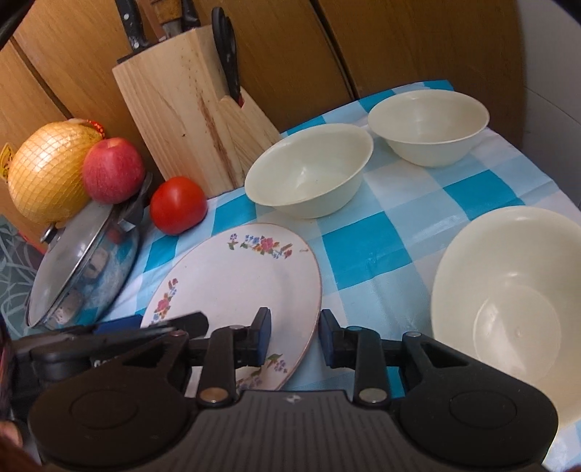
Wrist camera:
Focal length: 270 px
**Question:** Please report the distance between the lens and the spot at <98, 100>. [cm] No need to be exact.
**Answer:** 27 cm

**Question:** Measure how far the spot at <503, 235> and the wooden knife block at <189, 119> are from each other. [cm] No need to be exact.
**Answer:** 30 cm

**Question:** What depth does the camera see the wooden knife block at <189, 119> at in cm? No need to be exact.
**Answer:** 25 cm

**Question:** How far off is the spot at <376, 164> from whoever took this picture in cm? No need to be exact.
**Answer:** 25 cm

**Question:** How far is the spot at <170, 345> from where the picture was taken in cm? No need to be exact.
**Answer:** 8 cm

**Question:** I'm wondering how far the spot at <454, 148> is from the spot at <513, 335>. [cm] No need to be exact.
**Answer:** 14 cm

**Question:** Where along the depth axis is the spot at <235, 55>, counting from the camera in cm? No need to be exact.
**Answer:** 23 cm

**Question:** Tell me how far into the scene the spot at <513, 335> sits, measured from the camera. [cm] No need to be exact.
**Answer:** 11 cm

